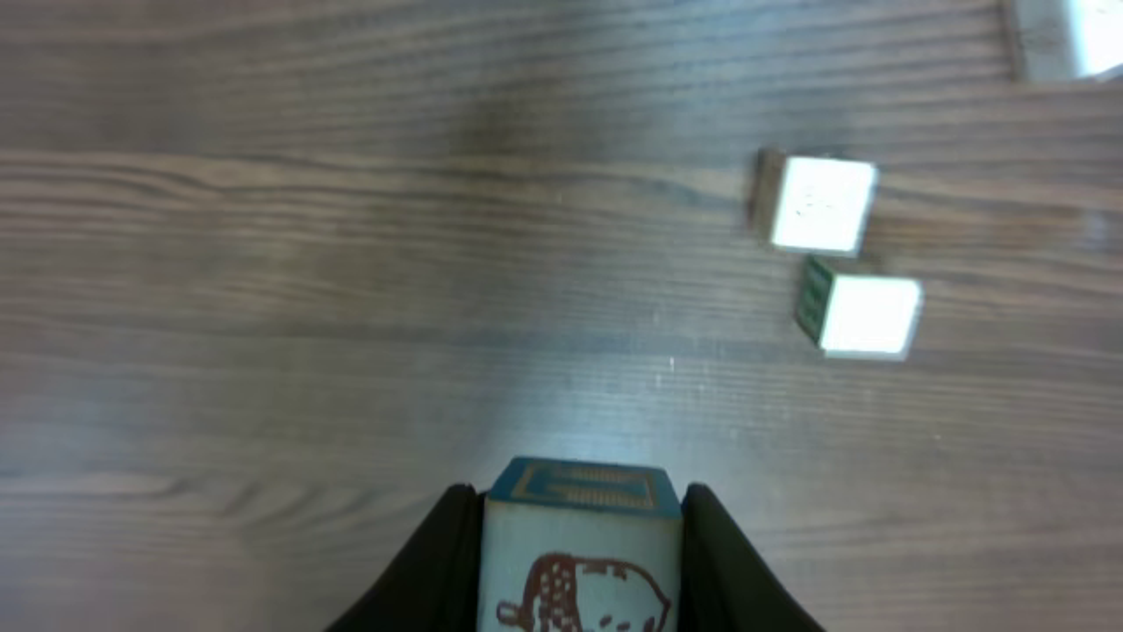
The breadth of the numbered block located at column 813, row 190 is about thirty-nine millimetres.
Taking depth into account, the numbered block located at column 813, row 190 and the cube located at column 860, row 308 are forty-nine millimetres apart.
